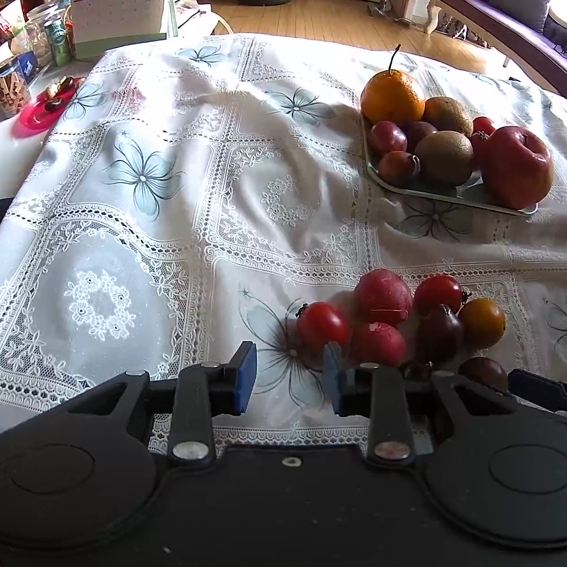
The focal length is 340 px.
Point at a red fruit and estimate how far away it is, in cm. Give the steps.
Position in the image: (382, 292)
Endpoints: (356, 303), (409, 290)
Size in the image = √((409 − 356)² + (303 − 290)²) = 55 px
Real size ≈ 3.8 cm
Depth = focal length × real size / size in the image = 340 × 3.8 / 55 = 23.5 cm
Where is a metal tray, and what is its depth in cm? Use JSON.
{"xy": [471, 195], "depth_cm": 29.2}
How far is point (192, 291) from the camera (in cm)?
22.0
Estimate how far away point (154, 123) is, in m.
0.297
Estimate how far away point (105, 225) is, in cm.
20.2
